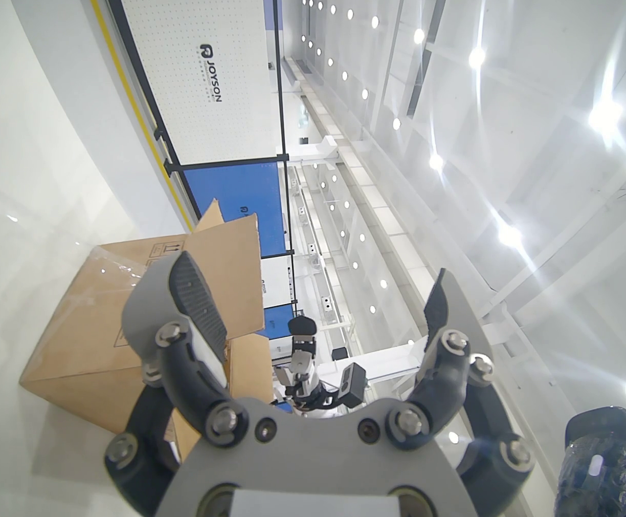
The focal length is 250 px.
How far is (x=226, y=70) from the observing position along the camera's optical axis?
5.986ft

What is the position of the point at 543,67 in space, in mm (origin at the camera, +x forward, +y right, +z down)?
(2487, 2681, -2229)

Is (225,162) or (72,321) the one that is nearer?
(72,321)

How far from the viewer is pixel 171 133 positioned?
2.078m

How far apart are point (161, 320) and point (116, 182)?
6.405 ft

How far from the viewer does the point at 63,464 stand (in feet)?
0.885

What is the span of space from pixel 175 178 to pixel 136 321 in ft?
9.499

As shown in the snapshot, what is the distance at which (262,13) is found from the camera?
1609 mm

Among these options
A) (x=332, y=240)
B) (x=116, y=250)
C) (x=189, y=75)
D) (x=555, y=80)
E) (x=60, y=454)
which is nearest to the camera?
(x=60, y=454)

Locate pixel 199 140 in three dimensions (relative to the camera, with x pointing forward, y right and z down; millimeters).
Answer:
(2178, -1023, -1064)

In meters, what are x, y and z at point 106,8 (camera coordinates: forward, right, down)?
(1.394, -1.332, -1.598)

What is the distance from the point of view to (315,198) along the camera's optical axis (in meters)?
8.154

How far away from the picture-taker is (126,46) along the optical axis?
158.5 centimetres

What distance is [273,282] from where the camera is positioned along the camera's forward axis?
415.0cm

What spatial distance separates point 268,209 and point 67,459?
9.458 feet

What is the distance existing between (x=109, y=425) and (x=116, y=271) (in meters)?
0.223

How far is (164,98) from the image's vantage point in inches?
73.45

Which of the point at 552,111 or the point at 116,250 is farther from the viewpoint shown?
the point at 552,111

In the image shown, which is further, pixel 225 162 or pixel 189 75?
pixel 225 162

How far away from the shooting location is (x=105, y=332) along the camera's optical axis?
0.938 feet

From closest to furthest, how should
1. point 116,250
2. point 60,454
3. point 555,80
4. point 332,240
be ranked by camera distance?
point 60,454
point 116,250
point 555,80
point 332,240

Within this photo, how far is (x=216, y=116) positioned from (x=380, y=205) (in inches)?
183.01

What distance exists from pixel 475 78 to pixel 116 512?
16.672ft
